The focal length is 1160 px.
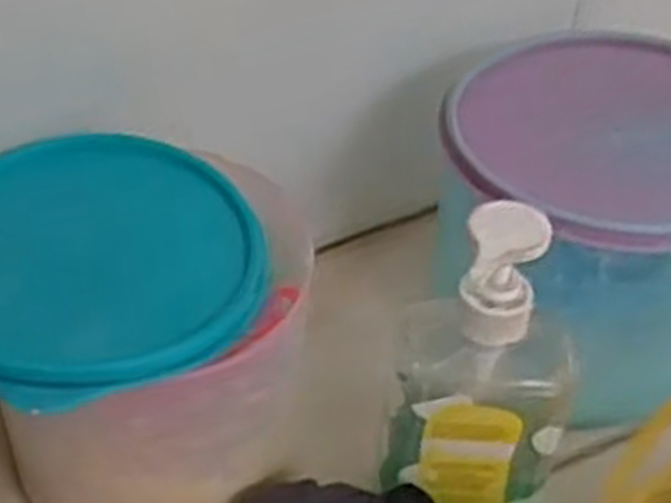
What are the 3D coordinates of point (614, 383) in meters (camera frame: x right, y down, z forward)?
(0.143, 0.070, 0.642)

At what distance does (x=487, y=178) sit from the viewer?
0.589m

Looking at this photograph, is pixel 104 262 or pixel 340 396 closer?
pixel 104 262

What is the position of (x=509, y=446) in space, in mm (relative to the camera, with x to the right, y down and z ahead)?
(77, 89, 549)

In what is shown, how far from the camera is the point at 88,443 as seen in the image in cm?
51.5

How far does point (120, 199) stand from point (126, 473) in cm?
13.0

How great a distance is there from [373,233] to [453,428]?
0.797ft

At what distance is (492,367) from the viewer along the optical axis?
0.547m

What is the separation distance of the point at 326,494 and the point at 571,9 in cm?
34.5

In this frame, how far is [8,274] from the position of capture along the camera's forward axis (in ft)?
1.672

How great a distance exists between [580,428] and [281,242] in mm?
199

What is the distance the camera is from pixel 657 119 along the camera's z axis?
625mm

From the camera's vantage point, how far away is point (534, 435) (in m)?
0.545

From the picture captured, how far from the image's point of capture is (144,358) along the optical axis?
1.599ft

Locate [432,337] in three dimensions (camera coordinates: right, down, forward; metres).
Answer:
(0.042, 0.039, 0.536)

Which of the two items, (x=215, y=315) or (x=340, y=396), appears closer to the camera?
(x=215, y=315)

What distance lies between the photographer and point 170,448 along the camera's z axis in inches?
19.99

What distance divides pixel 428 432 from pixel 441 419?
0.011m

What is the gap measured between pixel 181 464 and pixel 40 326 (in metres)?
0.091

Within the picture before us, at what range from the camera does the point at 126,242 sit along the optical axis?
20.95 inches
